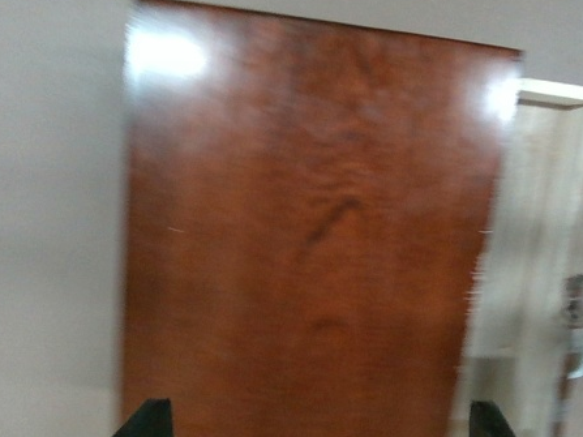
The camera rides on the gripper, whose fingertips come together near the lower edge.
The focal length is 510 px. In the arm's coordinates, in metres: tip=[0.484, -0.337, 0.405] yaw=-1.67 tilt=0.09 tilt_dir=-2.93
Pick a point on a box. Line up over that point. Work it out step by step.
Box: at (309, 245)
Spot straight below the gripper: (330, 275)
Offset right in the image ≈ -0.013 m
Offset up in the image ≈ 0.022 m
Image right, in the arm's axes = (cos(yaw), sin(yaw)) = (cos(-1.67), sin(-1.67)) = (-0.099, -0.995)
Image up, in the arm's axes = (-sin(yaw), cos(yaw)) = (0.995, -0.099)
Move = offset right × image right + offset up × image up = -0.013 × (-0.099, -0.995) + 0.022 × (0.995, -0.099) = (0.023, 0.011) m
Goal = tip + move = (0.484, -0.337) + (0.023, 0.011) = (0.507, -0.326) m
Length of the move = √(0.023² + 0.011²) = 0.025 m
Lined up before moving (within 0.02 m)? 0.025 ≥ 0.02, so no
